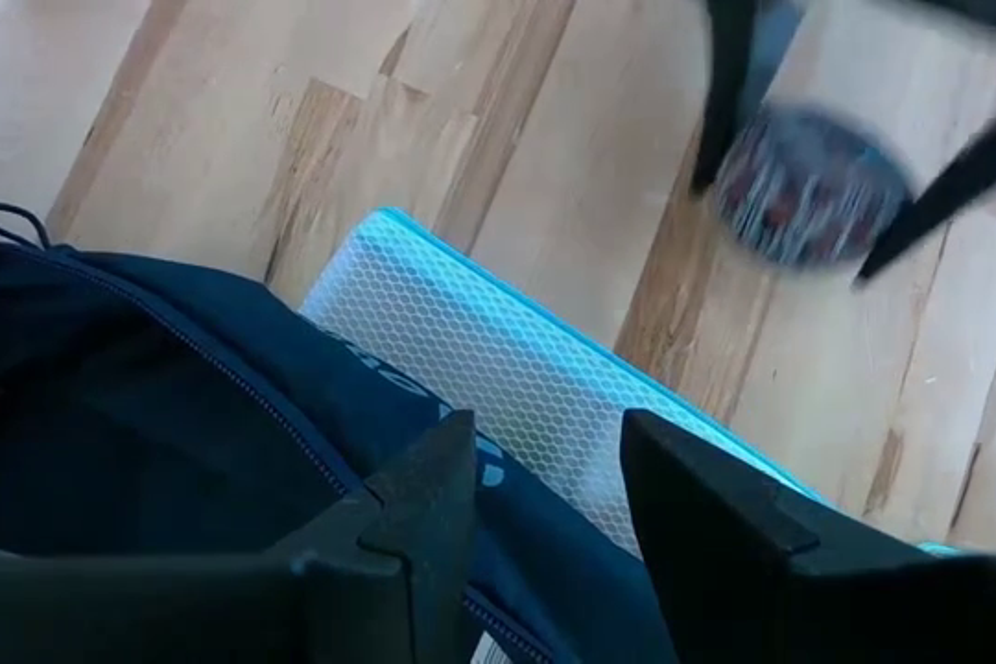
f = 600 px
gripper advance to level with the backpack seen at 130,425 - 0.093 m
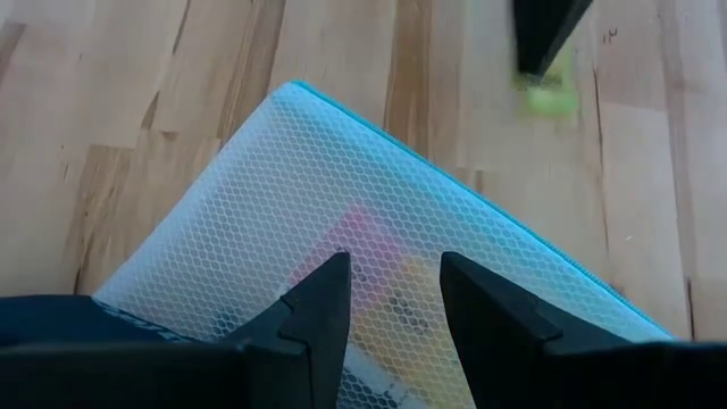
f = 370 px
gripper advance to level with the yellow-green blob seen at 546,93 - 0.141 m
